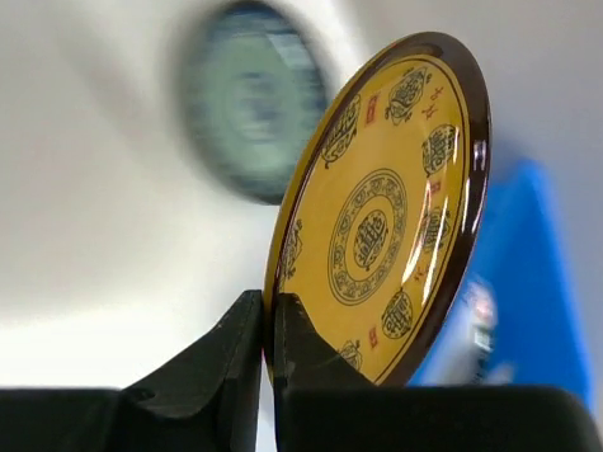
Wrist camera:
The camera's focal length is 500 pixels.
Which one is farther, camera-wise: the tilted large yellow plate seen at (384, 216) or point (557, 238)?
point (557, 238)
Could you estimate how much farther point (392, 0) is from the camera than point (3, 60)?
around 0.206 meters
In this photo, does point (191, 135) lie less than 0.58 meters from the point the shot was taken from? True or false?
true
Is it point (499, 64) or point (375, 231) that's closer to the camera?
point (375, 231)
